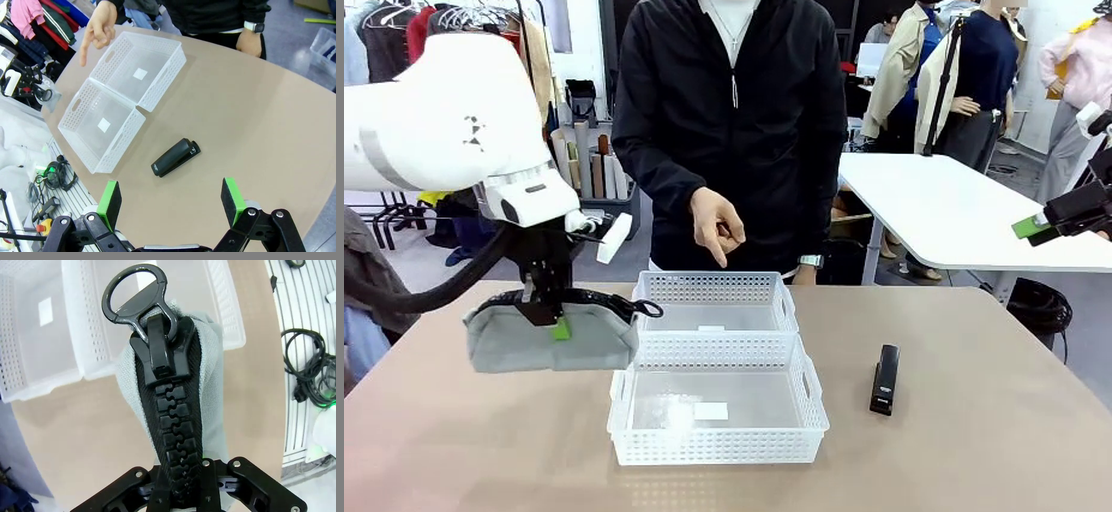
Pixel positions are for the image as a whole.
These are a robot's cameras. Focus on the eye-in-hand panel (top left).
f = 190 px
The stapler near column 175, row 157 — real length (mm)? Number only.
121

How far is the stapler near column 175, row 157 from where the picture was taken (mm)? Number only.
421

